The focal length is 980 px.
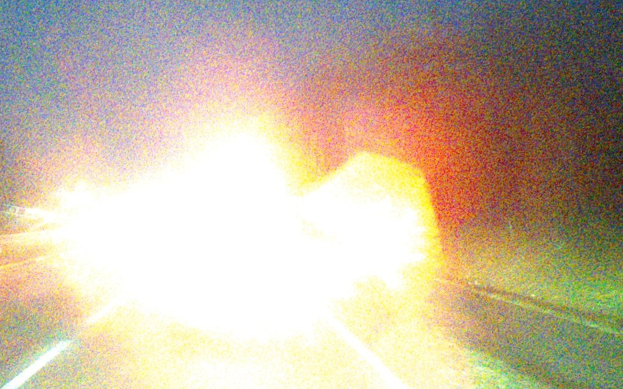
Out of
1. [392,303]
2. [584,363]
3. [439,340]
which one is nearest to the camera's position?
[584,363]

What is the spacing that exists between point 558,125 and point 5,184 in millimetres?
30147

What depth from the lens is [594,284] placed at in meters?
19.3

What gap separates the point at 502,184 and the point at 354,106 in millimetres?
23872

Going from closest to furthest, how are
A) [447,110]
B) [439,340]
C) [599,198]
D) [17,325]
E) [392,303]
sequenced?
[439,340]
[17,325]
[392,303]
[599,198]
[447,110]

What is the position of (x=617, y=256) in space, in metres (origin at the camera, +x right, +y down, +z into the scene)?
(6.29, 1.22, 20.52)

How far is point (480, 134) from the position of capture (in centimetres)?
3285

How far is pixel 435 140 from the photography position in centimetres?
4169

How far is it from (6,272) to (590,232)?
14.1 metres

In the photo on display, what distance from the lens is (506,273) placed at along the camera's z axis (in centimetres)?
2472

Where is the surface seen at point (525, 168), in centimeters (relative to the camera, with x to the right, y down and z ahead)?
(553, -63, 2578)

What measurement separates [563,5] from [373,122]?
29.5 metres

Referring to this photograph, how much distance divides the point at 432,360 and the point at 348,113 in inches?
1754

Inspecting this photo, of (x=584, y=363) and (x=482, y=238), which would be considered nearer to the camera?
(x=584, y=363)

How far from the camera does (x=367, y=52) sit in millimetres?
54704

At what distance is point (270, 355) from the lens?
431 inches

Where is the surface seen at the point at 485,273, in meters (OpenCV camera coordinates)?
(4.53, 1.97, 25.89)

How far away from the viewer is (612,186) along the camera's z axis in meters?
23.1

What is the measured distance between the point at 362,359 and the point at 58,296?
802 cm

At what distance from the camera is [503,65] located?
92.7 feet

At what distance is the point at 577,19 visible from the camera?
23878 mm

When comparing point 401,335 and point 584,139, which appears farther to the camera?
point 584,139

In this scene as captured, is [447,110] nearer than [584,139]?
No
